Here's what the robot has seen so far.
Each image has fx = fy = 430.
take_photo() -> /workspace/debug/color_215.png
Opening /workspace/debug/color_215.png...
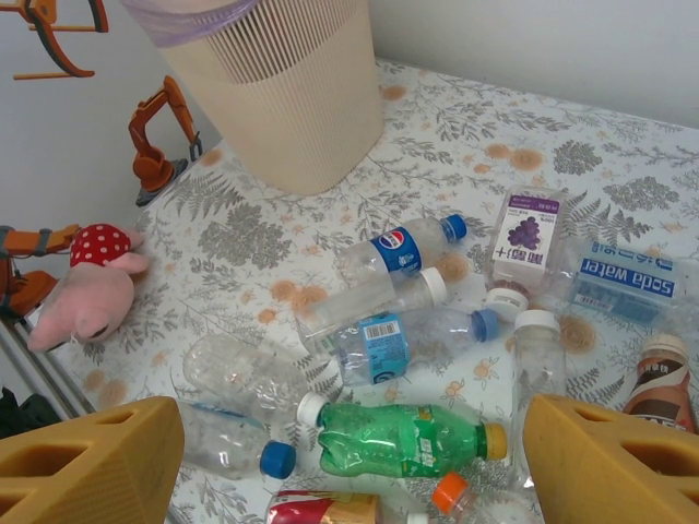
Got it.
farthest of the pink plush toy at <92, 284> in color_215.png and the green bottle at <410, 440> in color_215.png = the pink plush toy
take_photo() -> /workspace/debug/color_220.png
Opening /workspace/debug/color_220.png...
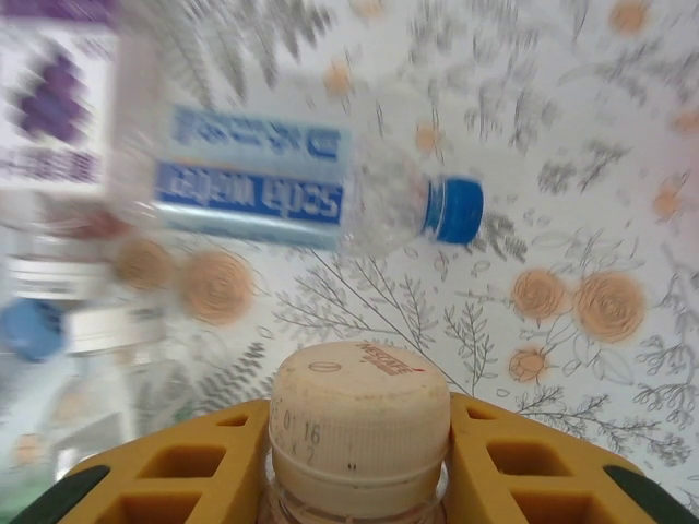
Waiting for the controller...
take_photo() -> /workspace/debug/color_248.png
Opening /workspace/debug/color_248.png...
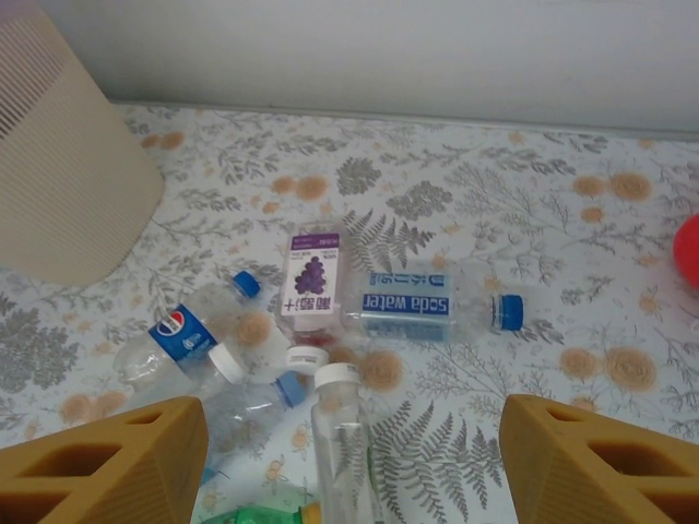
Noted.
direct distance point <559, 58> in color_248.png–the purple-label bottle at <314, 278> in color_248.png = 378 mm
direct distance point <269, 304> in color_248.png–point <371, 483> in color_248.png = 215 mm
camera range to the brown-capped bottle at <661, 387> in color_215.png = 346 mm
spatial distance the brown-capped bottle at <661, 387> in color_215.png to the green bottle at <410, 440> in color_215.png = 208 mm
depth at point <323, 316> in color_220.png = 232 mm
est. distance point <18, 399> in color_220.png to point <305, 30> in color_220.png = 252 mm
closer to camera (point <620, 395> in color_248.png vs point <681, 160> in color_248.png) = point <620, 395> in color_248.png
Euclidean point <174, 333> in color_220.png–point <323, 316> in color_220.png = 81 mm
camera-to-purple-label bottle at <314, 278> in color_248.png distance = 430 mm
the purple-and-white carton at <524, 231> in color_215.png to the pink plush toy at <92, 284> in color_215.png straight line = 517 mm
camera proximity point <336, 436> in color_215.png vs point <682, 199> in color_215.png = point <336, 436> in color_215.png
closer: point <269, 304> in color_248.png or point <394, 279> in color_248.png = point <394, 279> in color_248.png
